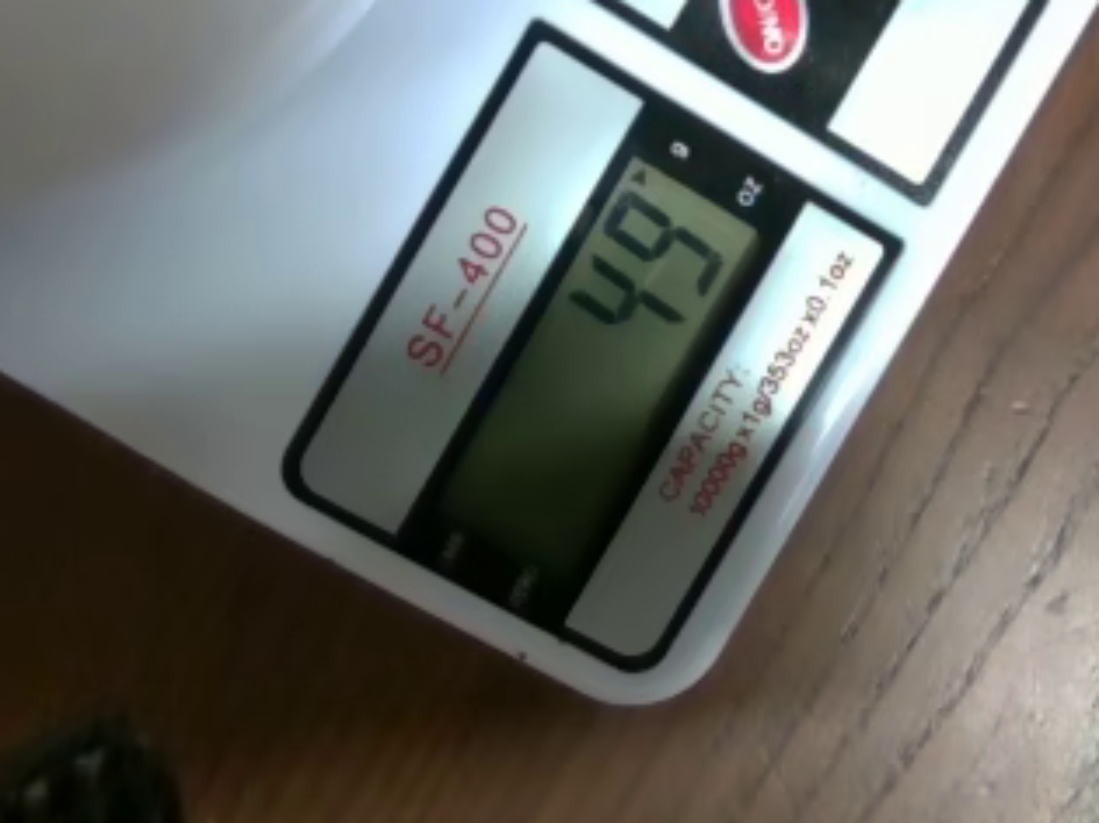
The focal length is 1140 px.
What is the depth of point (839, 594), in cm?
16.8
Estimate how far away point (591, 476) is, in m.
0.15
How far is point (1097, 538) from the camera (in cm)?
16.8
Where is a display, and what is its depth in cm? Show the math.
Position in the image: (566, 441)
Endpoints: (502, 553), (703, 201)
Span in pixels = √((703 − 502)² + (553 − 201)²) = 405 px
Physical span ≈ 5.3 cm
Depth = focal length × physical span ÷ span in pixels = 1140 × 5.3 ÷ 405 = 14.9 cm
